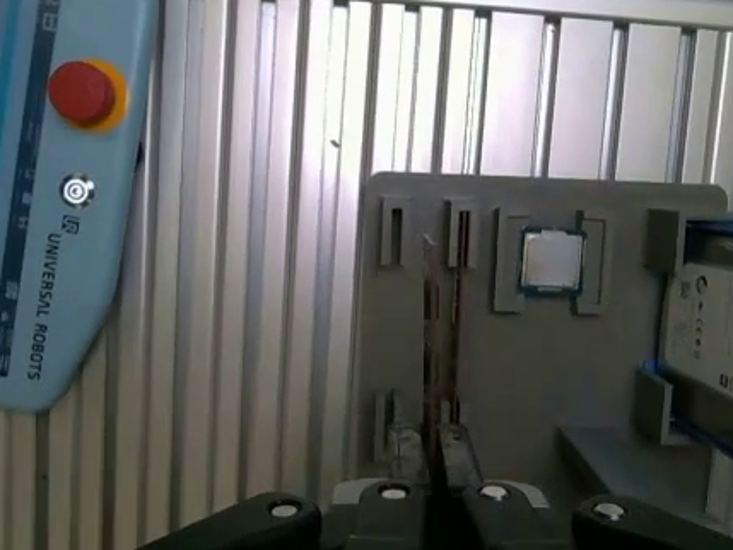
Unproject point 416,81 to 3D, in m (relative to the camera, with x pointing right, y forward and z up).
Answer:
(0.028, 0.374, 0.108)

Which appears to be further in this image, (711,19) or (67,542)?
(67,542)

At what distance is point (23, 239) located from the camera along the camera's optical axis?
1.156 feet

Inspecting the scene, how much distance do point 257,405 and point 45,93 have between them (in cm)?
20.2

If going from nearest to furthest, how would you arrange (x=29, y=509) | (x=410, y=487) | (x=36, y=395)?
(x=410, y=487), (x=36, y=395), (x=29, y=509)

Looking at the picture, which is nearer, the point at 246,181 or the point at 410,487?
the point at 410,487

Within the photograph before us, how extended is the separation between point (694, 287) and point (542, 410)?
0.108 m

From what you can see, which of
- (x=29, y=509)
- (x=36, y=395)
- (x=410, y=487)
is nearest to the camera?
(x=410, y=487)

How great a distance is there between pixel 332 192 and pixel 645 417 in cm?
21.4

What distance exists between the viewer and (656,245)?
14.28 inches

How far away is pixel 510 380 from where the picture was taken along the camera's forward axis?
0.386 meters

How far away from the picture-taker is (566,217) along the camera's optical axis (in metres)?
0.373

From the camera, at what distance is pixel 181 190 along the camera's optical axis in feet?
1.249

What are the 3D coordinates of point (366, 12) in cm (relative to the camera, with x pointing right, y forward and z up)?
(0.0, 36.9, 14.5)

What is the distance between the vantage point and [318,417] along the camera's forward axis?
0.396 metres

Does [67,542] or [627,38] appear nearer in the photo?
[627,38]

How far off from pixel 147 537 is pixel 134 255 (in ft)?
0.548

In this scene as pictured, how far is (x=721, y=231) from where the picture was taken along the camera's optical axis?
0.324 meters

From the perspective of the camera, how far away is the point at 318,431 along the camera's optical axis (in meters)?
0.397

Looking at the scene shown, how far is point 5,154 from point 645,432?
371 mm

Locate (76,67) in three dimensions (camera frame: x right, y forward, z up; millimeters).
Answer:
(-138, 319, 99)

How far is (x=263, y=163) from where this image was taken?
37.9 cm

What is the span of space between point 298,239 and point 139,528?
0.642 ft
